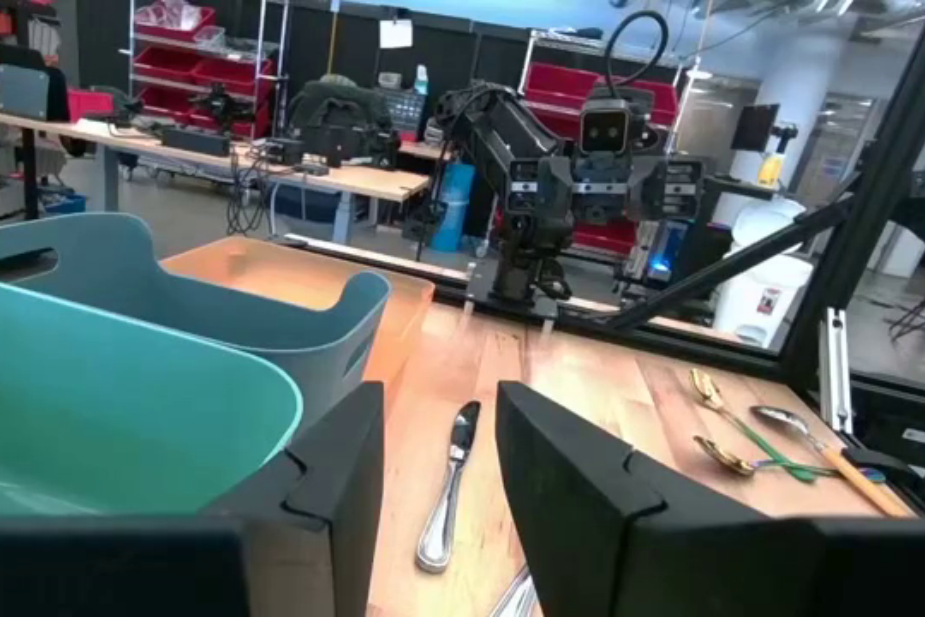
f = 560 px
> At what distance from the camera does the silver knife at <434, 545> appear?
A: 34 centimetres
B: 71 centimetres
A
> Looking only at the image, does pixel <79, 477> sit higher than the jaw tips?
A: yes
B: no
B
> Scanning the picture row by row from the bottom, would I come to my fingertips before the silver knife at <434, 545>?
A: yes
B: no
B
